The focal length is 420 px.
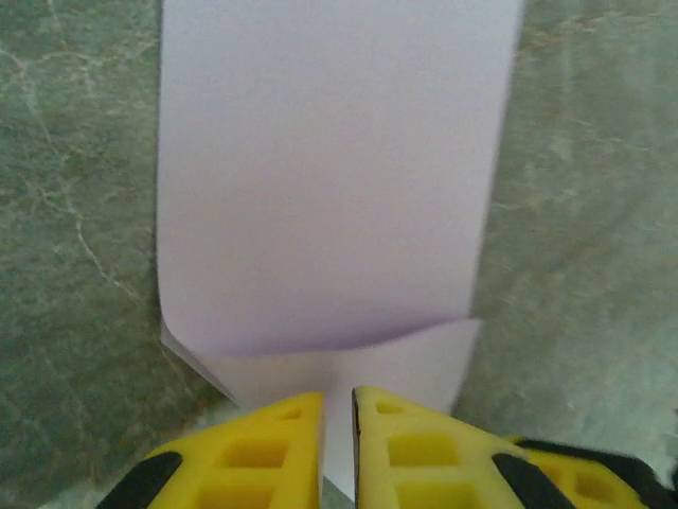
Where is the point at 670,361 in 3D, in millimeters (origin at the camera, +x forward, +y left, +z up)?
(269, -219, -69)

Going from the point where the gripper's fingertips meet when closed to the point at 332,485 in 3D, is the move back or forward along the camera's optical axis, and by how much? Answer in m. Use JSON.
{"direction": "forward", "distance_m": 0.029}

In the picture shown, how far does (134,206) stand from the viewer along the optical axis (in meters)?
0.082

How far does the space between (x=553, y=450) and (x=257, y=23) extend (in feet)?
0.497

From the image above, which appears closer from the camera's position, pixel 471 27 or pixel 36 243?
pixel 36 243

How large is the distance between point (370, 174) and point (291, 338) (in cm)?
4.8

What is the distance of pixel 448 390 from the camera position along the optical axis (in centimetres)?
14.5

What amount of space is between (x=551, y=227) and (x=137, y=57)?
15.5 centimetres

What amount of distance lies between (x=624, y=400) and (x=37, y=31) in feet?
0.982

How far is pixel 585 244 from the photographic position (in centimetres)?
18.3

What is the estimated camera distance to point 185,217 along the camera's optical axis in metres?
0.088

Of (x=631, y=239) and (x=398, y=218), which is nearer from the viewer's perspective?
(x=398, y=218)

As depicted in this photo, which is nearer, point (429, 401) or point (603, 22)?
point (429, 401)

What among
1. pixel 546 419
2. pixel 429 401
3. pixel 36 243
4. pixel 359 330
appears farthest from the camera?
pixel 546 419

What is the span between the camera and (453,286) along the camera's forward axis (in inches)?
5.47

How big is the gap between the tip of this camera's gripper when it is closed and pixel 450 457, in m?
0.030

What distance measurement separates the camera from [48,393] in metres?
0.079

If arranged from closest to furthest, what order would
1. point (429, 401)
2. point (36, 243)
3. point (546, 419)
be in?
point (36, 243), point (429, 401), point (546, 419)

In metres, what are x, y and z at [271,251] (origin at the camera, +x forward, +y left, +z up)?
(0.100, 0.015, 0.001)

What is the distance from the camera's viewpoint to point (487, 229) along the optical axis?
5.68 inches

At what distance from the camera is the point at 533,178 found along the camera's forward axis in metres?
0.154

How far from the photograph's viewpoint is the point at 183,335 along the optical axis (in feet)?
0.302

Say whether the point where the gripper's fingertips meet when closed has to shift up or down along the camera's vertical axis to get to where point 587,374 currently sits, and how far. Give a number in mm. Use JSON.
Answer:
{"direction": "down", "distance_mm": 25}

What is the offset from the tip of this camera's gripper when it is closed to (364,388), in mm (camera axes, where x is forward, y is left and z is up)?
(-3, -6, 6)

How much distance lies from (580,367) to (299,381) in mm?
158

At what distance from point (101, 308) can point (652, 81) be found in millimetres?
243

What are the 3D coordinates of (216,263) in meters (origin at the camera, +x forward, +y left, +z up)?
(0.094, 0.026, -0.002)
